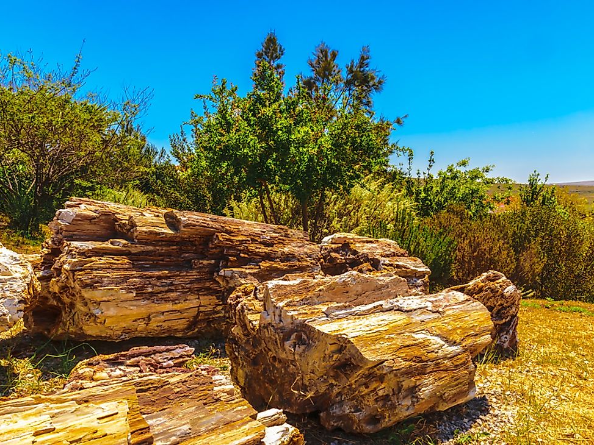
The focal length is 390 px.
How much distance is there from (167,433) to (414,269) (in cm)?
489

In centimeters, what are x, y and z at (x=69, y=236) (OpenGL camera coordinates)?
(-297, -19, -507)

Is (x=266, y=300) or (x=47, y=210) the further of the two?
(x=47, y=210)

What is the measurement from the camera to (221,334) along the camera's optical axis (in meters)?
5.75

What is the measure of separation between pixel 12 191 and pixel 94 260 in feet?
32.2

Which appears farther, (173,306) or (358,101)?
(358,101)

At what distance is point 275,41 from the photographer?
78.5 ft

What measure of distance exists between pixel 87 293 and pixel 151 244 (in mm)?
1012

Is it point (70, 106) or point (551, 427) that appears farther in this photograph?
point (70, 106)

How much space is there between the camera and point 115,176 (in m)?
14.3

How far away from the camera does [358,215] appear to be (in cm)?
1219

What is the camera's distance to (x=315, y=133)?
11298 mm

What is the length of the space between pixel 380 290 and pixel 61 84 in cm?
1302

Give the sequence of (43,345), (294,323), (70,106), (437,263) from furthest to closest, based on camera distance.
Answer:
(70,106) > (437,263) > (43,345) > (294,323)

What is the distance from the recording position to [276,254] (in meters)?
5.99

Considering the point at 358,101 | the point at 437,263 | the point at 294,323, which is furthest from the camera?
the point at 358,101

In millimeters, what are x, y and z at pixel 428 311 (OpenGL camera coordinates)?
(1364, -919, -4071)

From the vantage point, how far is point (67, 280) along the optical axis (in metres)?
4.77

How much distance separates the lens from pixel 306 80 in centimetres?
2457

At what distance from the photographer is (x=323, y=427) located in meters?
3.62

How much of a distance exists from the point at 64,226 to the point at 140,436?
3.59 metres

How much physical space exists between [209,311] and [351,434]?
2709mm

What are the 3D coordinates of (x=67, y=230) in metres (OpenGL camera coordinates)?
(-3.00, -0.10, -5.07)
